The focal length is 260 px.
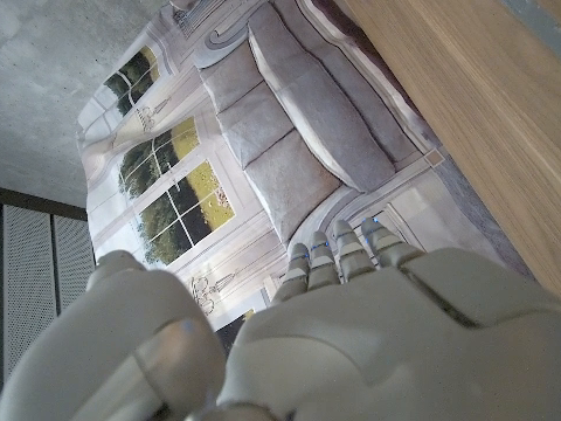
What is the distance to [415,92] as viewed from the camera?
0.479 meters

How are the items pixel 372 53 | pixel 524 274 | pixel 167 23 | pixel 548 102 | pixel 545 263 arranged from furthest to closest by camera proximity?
pixel 167 23
pixel 372 53
pixel 524 274
pixel 545 263
pixel 548 102

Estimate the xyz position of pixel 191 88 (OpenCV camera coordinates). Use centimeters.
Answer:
(-26.0, -32.5, 77.7)

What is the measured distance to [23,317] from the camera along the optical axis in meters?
1.082

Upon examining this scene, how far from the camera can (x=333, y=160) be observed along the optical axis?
53.6cm

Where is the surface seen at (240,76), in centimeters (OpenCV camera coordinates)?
(-10.8, -32.9, 71.5)

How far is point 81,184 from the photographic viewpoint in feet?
4.568

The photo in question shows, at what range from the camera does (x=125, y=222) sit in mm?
680

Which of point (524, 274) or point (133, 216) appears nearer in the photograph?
point (524, 274)

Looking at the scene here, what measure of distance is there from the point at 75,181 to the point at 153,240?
105.7cm

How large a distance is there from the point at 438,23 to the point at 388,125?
190 millimetres

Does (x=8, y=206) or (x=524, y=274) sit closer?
(x=524, y=274)

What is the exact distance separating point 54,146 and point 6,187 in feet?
1.125

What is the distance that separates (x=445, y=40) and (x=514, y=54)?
0.109m

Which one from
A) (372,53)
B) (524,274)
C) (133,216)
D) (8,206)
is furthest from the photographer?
(8,206)

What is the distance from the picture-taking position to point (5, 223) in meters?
1.182

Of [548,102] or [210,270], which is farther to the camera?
[210,270]

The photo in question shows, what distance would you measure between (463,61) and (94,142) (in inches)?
39.98

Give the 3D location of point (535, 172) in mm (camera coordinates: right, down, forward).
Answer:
(287, -39, 288)

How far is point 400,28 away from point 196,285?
59.9cm

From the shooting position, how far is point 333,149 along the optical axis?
0.539m

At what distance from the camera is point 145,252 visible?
0.646m

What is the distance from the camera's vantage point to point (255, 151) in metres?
0.593
